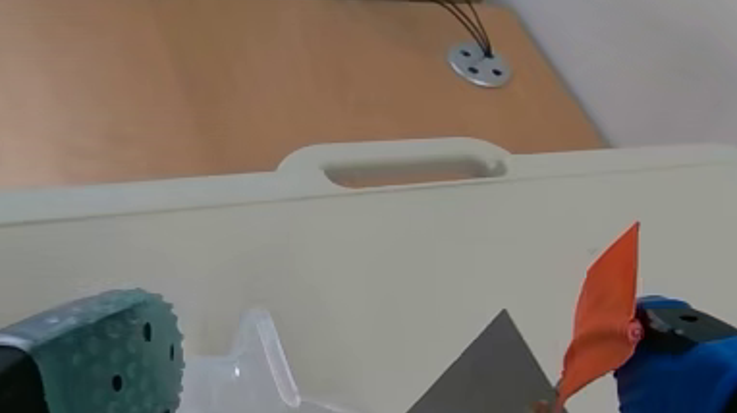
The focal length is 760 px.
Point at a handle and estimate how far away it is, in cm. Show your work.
Location: (359, 165)
Opposite edges: (276, 169), (508, 158)
Span in the image = √((508 − 276)² + (169 − 158)²) = 232 px
Real span ≈ 12.4 cm
Depth = focal length × real span ÷ span in the image = 760 × 12.4 ÷ 232 = 40.6 cm
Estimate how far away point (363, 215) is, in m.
0.353
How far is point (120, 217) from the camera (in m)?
0.308
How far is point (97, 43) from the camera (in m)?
0.672
